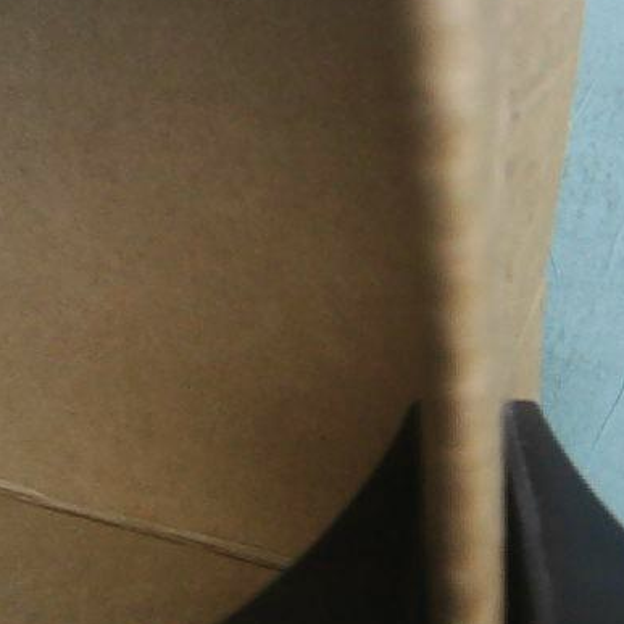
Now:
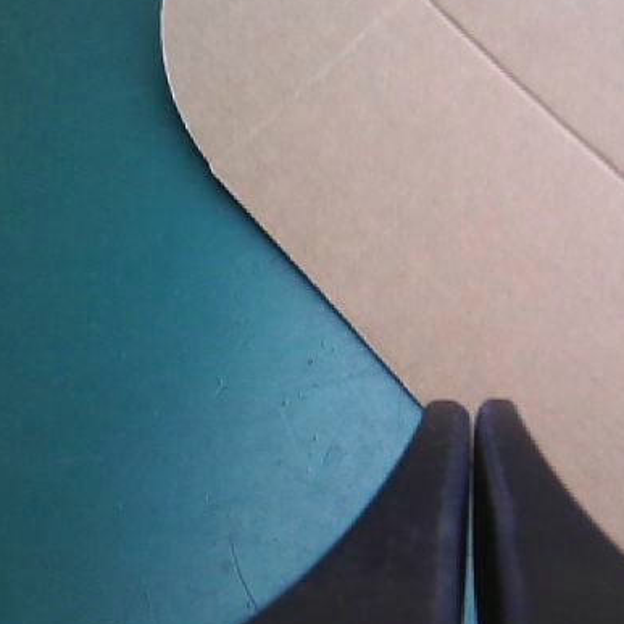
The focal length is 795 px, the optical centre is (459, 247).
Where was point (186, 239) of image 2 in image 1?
out of view
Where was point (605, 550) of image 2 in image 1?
on the gripper
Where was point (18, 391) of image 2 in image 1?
out of view
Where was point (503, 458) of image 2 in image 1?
on the gripper
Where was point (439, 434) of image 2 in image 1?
on the gripper
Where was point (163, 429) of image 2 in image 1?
out of view
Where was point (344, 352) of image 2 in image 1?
out of view
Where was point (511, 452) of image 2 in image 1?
on the gripper
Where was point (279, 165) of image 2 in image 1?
out of view
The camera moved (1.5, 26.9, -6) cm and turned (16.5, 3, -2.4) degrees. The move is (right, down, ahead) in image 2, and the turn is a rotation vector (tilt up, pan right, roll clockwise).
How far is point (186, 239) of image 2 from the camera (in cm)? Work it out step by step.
Same point in image 1: out of view, so can't triangulate
Estimated depth: about 27.9 cm
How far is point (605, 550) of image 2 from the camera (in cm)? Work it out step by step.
Same point in image 1: it moves with the camera, so can't triangulate
Estimated depth: about 8.0 cm
